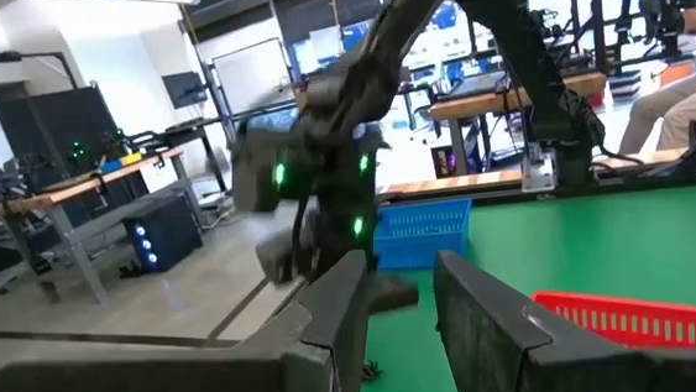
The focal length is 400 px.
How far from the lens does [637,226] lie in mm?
509

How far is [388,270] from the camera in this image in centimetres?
56.5

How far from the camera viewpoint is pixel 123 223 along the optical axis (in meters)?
2.94

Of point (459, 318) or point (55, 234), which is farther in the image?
point (55, 234)

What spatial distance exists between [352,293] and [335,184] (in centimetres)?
28.4

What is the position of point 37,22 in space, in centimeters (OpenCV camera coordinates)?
(-298.8, -166.8, 394.4)

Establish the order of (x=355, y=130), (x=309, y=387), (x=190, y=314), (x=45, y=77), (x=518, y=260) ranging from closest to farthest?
(x=309, y=387) → (x=355, y=130) → (x=518, y=260) → (x=190, y=314) → (x=45, y=77)

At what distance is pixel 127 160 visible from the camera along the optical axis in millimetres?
3279

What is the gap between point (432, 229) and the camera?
2.066 ft

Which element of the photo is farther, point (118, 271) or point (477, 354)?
point (118, 271)

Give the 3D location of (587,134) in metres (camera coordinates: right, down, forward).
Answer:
(0.373, -0.096, 0.606)

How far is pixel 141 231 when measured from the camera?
2944 millimetres

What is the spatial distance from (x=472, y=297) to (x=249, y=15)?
4743mm

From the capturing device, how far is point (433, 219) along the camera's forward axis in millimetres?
628

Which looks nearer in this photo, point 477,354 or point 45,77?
point 477,354

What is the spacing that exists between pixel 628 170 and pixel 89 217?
3.45m

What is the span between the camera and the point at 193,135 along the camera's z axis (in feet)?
12.22

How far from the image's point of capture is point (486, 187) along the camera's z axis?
75.2 centimetres

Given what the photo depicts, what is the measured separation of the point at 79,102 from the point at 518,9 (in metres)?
3.96

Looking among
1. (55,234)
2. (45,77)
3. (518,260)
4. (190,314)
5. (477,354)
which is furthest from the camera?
(45,77)

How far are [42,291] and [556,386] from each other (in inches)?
159.91

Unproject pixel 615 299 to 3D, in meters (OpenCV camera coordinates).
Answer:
(0.216, 0.084, 0.313)

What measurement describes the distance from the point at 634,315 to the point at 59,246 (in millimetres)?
3533
